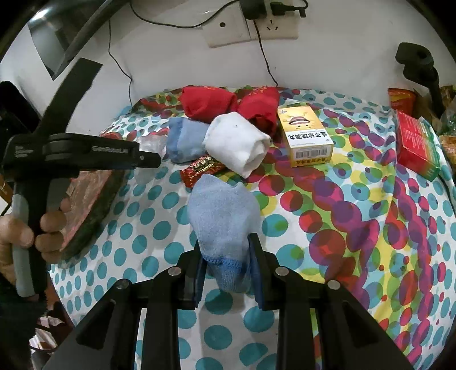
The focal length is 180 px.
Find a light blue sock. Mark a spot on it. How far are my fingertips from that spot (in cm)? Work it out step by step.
Where the fingertips would meet: pixel (229, 241), depth ~ 12.9 cm
Light blue sock: pixel (222, 216), depth ~ 10.5 cm
Forward = object depth - fingertip depth = 10.5 - 12.9 = -2.4 cm
Right of the fingertips ~ -0.4 cm
Down from the fingertips ~ -2.2 cm
Total distance = sqrt(forward**2 + right**2 + down**2) = sqrt((-2.4)**2 + (-0.4)**2 + (-2.2)**2) = 3.3 cm
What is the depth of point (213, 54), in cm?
26.7
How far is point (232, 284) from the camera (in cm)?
9.4
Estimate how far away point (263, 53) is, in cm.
24.1
